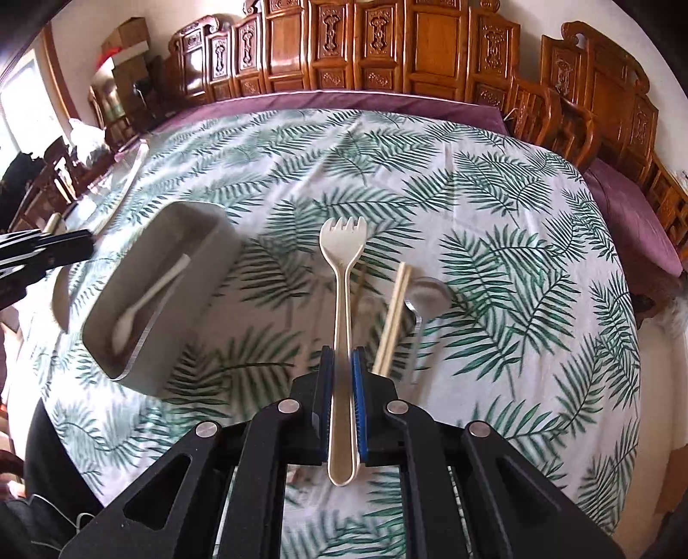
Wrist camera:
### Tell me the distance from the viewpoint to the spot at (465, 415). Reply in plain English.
The range from the camera to the spot at (465, 415) is 17cm.

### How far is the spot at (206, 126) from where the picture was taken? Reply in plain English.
The distance from the camera to the spot at (206, 126) is 58cm.

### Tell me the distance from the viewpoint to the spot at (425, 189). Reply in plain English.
The spot at (425, 189) sits 32cm from the camera.

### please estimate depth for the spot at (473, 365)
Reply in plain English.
The estimated depth of the spot at (473, 365) from the camera is 20cm.

